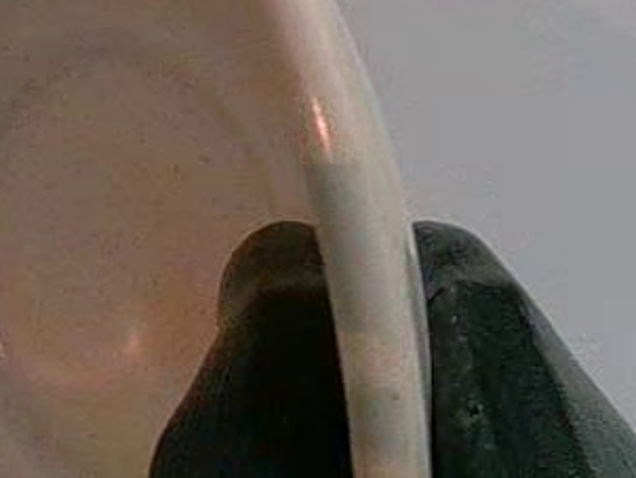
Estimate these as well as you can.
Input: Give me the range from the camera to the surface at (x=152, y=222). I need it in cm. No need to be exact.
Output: 12
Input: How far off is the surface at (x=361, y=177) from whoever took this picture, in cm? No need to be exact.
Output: 6
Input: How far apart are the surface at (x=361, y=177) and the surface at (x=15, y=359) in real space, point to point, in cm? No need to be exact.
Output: 10
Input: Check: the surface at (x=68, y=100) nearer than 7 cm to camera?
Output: Nope
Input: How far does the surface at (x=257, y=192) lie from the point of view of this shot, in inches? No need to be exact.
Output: 4
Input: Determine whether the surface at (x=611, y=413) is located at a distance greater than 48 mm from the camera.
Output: Yep
